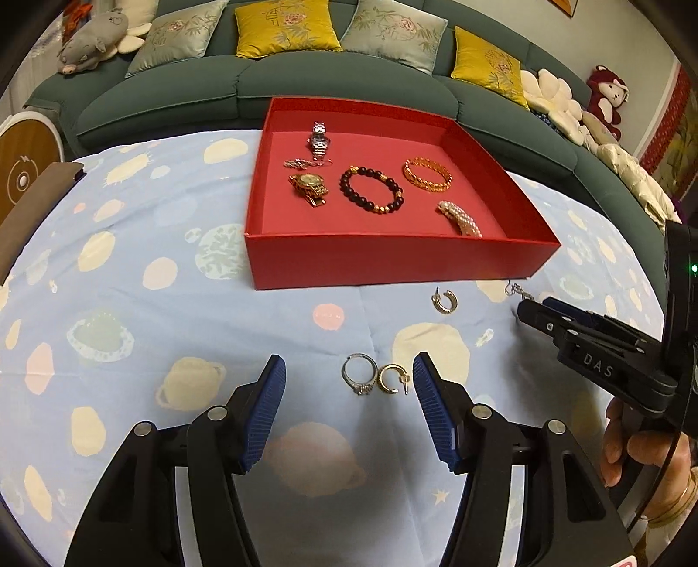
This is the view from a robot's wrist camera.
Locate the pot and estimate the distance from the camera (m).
not found

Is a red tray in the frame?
yes

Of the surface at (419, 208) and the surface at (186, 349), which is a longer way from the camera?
surface at (419, 208)

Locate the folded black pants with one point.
not in this picture

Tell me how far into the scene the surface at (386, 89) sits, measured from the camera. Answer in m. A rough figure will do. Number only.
0.64

